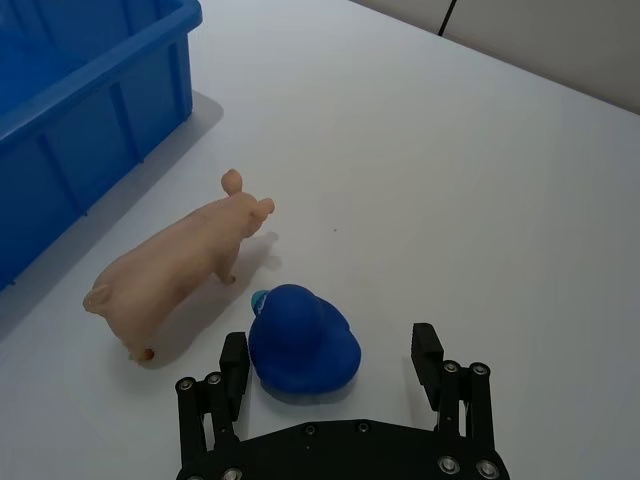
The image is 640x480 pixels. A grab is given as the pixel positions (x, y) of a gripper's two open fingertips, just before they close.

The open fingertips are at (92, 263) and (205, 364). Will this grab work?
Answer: Yes

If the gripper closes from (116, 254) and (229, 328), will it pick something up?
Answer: Yes

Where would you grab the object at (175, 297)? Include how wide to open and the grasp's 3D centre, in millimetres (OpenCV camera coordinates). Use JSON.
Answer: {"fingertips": [[129, 240], [252, 315]], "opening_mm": 72, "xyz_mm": [-61, 17, 186]}

